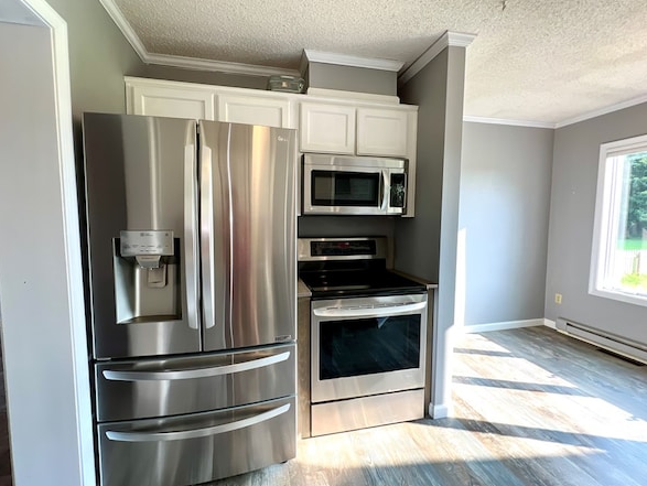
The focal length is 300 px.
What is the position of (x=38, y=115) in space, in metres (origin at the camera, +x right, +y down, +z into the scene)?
(-1.08, -0.48, 1.10)

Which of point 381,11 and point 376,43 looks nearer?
point 381,11

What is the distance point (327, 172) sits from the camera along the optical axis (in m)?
2.07

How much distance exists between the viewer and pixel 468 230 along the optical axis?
11.5 ft

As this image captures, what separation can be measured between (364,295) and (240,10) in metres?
1.80

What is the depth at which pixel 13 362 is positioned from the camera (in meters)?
1.17

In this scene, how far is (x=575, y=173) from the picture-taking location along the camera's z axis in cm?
348

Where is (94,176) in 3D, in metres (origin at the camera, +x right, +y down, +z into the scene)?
(-0.99, -0.29, 1.27)

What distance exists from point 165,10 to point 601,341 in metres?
4.75

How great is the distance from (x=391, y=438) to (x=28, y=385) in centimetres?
191

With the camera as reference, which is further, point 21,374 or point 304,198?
point 304,198

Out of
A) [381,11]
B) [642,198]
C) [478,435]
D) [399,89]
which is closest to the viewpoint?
[381,11]

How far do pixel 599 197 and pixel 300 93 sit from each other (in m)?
3.32

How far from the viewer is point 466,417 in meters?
2.15

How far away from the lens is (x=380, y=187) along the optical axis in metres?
2.16

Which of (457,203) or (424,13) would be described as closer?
(424,13)

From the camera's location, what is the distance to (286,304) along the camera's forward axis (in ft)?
5.17

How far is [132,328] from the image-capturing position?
1363 millimetres

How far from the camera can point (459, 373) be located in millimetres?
2762

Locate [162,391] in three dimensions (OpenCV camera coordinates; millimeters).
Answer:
(-768, 707, 1422)

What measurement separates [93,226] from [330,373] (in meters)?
1.49

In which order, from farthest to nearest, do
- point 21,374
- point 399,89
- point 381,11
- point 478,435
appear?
point 399,89 > point 478,435 > point 381,11 > point 21,374

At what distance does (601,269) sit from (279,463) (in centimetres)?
373
